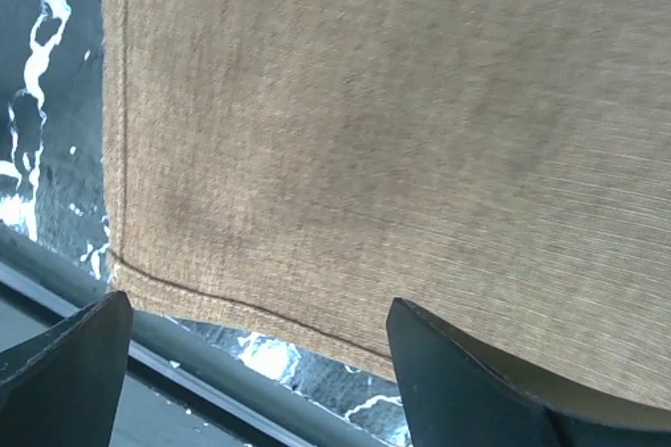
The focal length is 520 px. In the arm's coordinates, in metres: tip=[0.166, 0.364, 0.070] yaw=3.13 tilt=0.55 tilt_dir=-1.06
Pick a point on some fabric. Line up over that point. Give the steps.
Fabric: pixel (365, 112)
Spot straight below the gripper: (297, 240)
Offset right in the picture ≈ 0.022 m
Offset up in the picture ≈ 0.049 m
Picture right, in the arm's axes = (cos(yaw), sin(yaw)) = (cos(3.13), sin(3.13)) = (-1.000, 0.012)
Picture up, in the arm's axes = (-sin(yaw), cos(yaw)) = (-0.012, -1.000)
Move = offset right · picture right + offset up · picture up = 0.022 · (-1.000, 0.012) + 0.049 · (-0.012, -1.000) = (-0.023, -0.049) m
New position = tip + move = (0.166, 0.364) + (-0.023, -0.049) = (0.143, 0.315) m
Length of the move = √((-0.023)² + (-0.049)²) = 0.054 m
Lined up before the move (within 0.02 m)? 0.054 ≥ 0.02, so no
